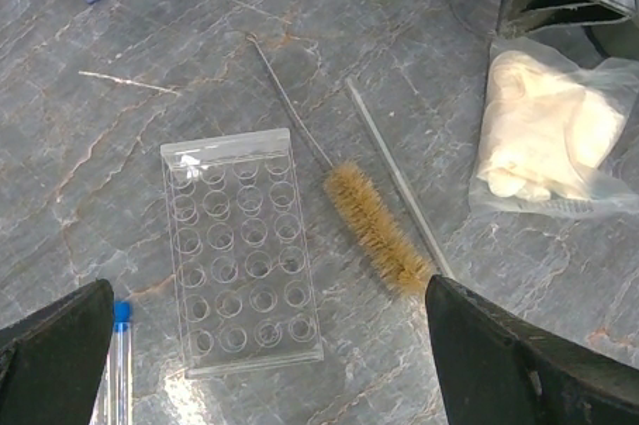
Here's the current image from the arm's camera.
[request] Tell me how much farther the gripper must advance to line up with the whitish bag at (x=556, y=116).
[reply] 18.2 centimetres.
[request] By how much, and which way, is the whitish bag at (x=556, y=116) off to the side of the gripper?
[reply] Right by 17.3 centimetres.
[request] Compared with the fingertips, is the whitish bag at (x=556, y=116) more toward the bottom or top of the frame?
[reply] Top.
